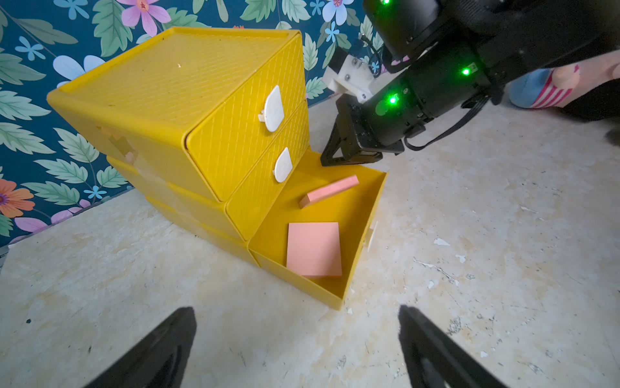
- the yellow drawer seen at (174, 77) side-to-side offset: Left: 12.1 cm
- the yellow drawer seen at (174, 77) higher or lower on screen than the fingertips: Higher
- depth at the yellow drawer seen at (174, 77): 20.9 cm
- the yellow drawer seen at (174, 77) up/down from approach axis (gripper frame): Up: 8.9 cm
